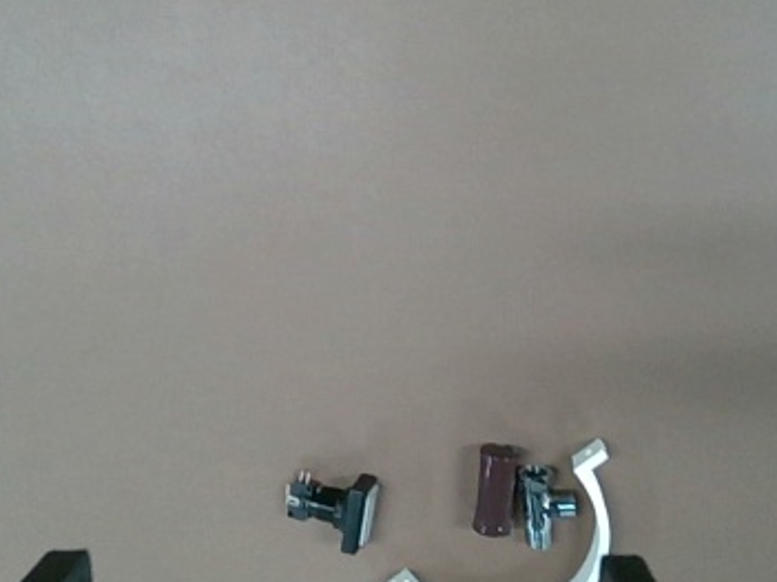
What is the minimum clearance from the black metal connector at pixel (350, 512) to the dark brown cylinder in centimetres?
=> 6.9
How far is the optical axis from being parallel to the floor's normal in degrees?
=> 11
